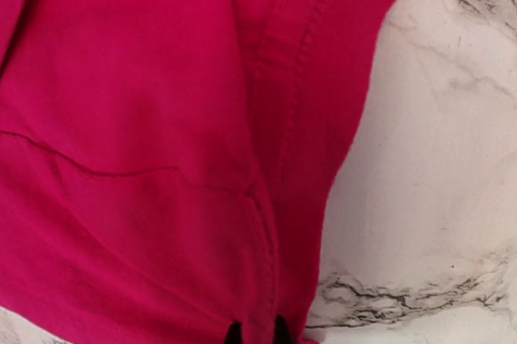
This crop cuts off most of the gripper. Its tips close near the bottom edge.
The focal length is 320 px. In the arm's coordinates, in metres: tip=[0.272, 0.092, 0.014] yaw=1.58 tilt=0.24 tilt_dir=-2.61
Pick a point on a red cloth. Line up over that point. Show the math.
Red cloth: pixel (157, 107)
Spot straight below the gripper: (247, 336)
Error right in the image ~ -0.023 m
Error up in the image ~ 0.070 m
Image right, in the arm's axes = (cos(yaw), sin(yaw)) = (cos(1.58), sin(1.58)) = (-0.009, 1.000)
Image up, in the arm's axes = (-sin(yaw), cos(yaw)) = (-1.000, -0.009)
Move = error right * image right + error up * image up = -0.023 * (-0.009, 1.000) + 0.070 * (-1.000, -0.009) = (-0.070, -0.024) m
Target = tip + move = (0.272, 0.092) + (-0.070, -0.024) = (0.202, 0.068) m
Distance to move = sqrt((-0.070)**2 + (-0.024)**2) = 0.074 m
Lined up before the move (within 0.02 m)? 0.074 >= 0.02, so no
